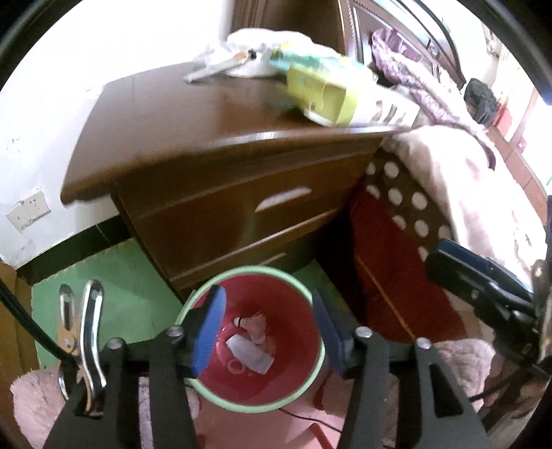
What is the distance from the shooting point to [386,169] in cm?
34.7

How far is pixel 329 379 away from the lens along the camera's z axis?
455mm

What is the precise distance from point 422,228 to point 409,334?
0.279 m

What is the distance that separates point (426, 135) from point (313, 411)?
70.8 cm

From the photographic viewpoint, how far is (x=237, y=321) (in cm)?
53.7

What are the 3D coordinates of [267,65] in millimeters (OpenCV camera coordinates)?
(-1, -255, 244)

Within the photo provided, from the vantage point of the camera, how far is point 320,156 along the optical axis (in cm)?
25.9

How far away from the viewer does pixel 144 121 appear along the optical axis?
0.142 meters

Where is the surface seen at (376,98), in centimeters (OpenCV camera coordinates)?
(11.4, -14.4, 16.7)

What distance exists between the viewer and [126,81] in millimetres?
241

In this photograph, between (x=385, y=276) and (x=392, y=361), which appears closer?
(x=392, y=361)

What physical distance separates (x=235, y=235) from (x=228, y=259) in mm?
68

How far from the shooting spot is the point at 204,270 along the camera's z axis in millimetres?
345

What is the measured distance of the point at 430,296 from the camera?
32.5 centimetres

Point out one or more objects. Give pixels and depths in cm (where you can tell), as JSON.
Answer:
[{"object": "shuttlecock", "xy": [254, 325], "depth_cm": 53.3}, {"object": "bedding", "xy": [448, 180]}, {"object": "clear ring", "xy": [236, 366]}, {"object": "brown nightstand", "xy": [221, 162]}, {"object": "small white bottle", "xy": [248, 352], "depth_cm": 49.6}, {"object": "green floor mat", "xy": [114, 276], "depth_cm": 55.6}]

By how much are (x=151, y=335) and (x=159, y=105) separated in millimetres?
570

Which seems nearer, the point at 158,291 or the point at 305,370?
the point at 305,370

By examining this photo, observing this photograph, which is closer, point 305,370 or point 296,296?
point 305,370
